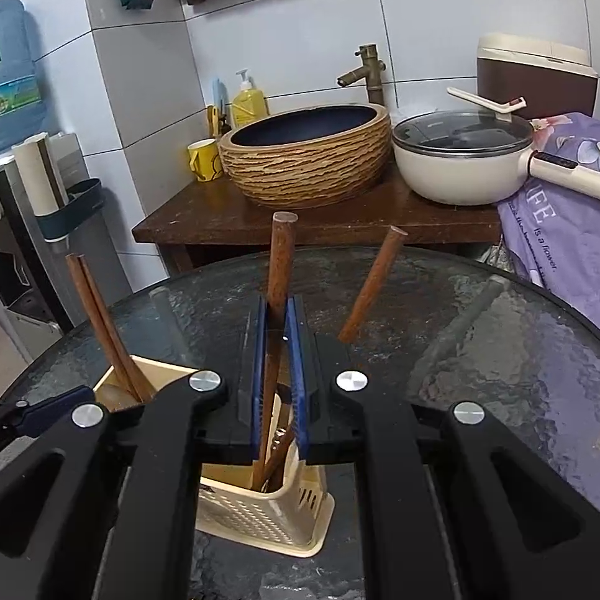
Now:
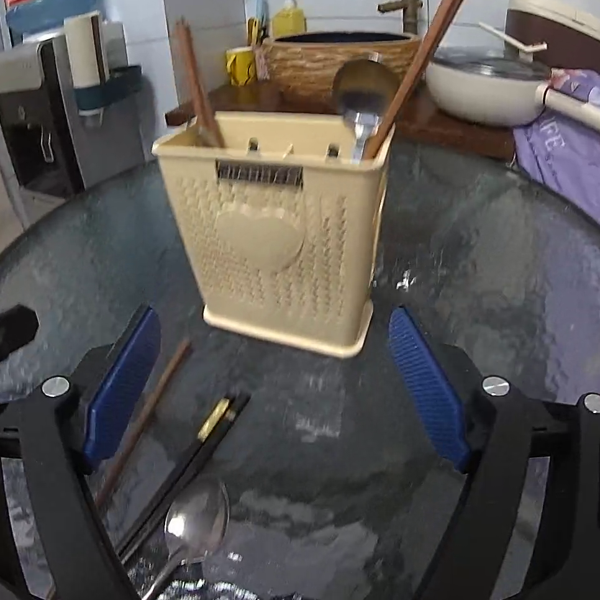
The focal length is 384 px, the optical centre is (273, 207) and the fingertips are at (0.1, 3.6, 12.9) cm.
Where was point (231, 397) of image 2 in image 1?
[201, 597]
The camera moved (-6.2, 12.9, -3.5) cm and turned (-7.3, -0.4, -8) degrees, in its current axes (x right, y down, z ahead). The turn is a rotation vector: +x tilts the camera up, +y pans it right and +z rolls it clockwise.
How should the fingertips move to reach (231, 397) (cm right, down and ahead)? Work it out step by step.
In image 1: (201, 597)
Lens distortion: too large to triangulate
Depth ≈ 23.9 cm
Right of the camera ≈ -2.9 cm
Down from the camera ≈ 13.1 cm
From the fingertips = (right, down, depth) - fingertips = (-2.9, 13.1, 23.9) - (0.1, 3.6, 12.9) = (-3.0, 9.5, 11.0) cm
Between the fingers? no
